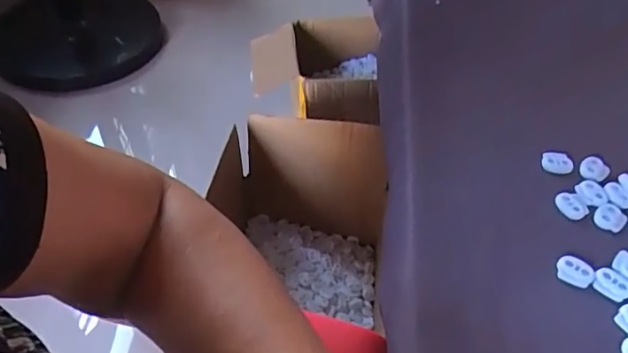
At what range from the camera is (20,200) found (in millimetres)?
243

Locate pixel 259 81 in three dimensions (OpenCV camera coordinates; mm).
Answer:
(-133, -229, 1295)

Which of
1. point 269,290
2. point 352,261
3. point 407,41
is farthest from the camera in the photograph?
point 352,261

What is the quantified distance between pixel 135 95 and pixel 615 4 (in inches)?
68.74

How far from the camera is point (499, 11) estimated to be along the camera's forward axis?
1.896 feet

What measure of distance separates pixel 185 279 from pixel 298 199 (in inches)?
24.36

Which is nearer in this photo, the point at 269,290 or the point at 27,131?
the point at 27,131

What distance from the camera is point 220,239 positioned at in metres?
0.305

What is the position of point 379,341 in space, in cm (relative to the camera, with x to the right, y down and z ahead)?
(4.3, 10.8, 35.2)

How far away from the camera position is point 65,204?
25.0 cm

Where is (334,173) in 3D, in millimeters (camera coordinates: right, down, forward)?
(33, -4, 854)

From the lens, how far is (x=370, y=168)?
33.16 inches

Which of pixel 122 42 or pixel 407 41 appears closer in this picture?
pixel 407 41

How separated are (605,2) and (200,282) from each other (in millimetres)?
530

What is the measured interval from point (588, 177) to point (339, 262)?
539 millimetres

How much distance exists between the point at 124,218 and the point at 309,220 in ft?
2.193

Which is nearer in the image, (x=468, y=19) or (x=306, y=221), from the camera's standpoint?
(x=468, y=19)

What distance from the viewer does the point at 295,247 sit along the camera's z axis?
88.3 cm

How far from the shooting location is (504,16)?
1.886 feet

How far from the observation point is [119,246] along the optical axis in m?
0.275

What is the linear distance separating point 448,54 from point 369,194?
35.7 centimetres

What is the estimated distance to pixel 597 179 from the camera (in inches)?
15.69

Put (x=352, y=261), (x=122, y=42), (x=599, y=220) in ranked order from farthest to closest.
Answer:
1. (x=122, y=42)
2. (x=352, y=261)
3. (x=599, y=220)
